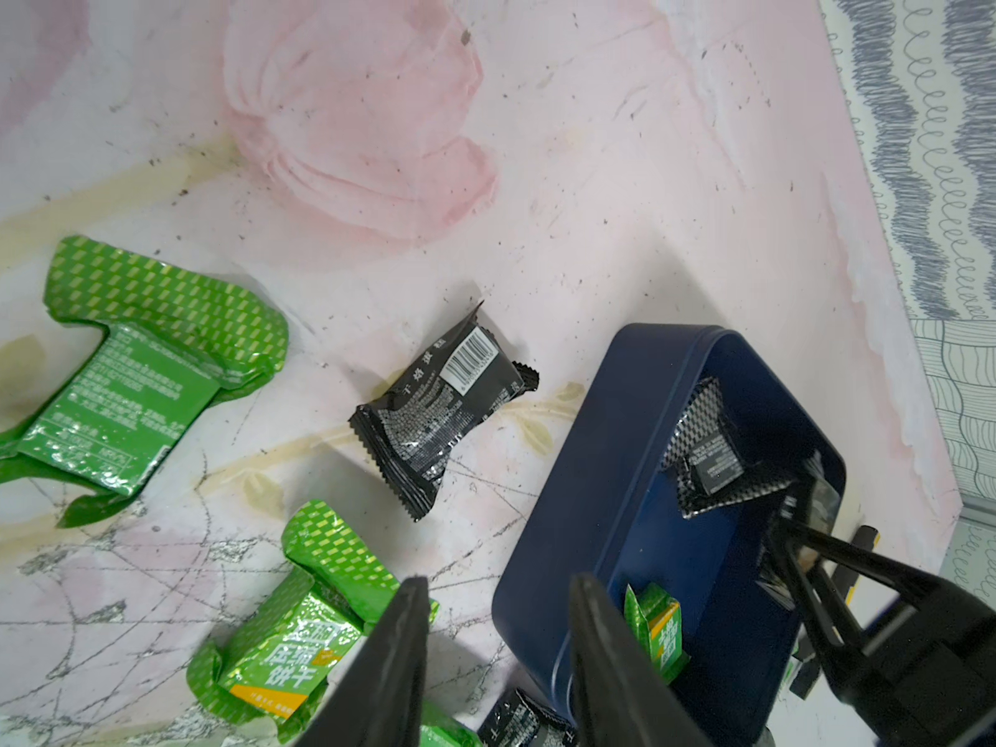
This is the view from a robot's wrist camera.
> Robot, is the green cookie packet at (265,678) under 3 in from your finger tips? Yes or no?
No.
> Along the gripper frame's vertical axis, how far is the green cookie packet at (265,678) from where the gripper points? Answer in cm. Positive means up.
-7.7
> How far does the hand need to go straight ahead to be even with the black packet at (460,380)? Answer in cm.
8.9
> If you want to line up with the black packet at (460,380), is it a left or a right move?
left
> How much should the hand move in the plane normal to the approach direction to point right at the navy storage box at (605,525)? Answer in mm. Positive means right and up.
[+47, -57]
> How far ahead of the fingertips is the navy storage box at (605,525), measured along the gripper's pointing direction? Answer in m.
0.075
